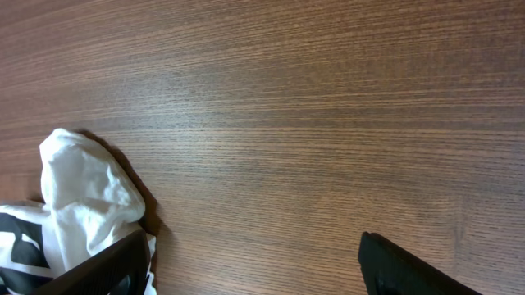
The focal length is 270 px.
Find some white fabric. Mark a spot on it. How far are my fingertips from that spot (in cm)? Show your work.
Where the fingertips would meet: at (259, 244), depth ≈ 9.5 cm
White fabric: at (90, 214), depth ≈ 24.7 cm
Forward = object depth − fingertip depth = 24.7 − 9.5 = 15.2 cm
Right of the fingertips ≈ -15.8 cm
Down from the fingertips ≈ 2.9 cm
Distance = √(forward² + right² + down²) = √(15.2² + (-15.8)² + 2.9²) = 22.1 cm
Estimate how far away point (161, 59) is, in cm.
24.7
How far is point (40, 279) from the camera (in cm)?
26.9
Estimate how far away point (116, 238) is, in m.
0.25
